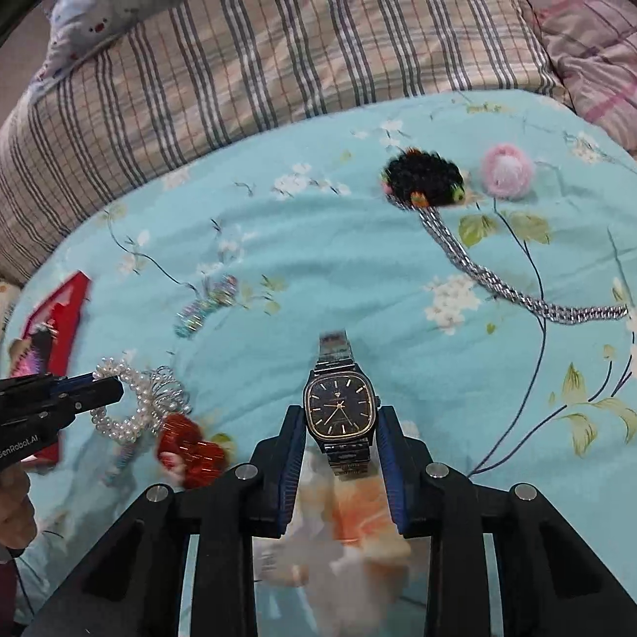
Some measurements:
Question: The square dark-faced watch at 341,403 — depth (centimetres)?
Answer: It's about 11.6 centimetres away.

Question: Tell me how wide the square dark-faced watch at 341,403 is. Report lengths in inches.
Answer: roughly 1.1 inches

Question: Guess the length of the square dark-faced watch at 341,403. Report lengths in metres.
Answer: About 0.068 metres, I think.

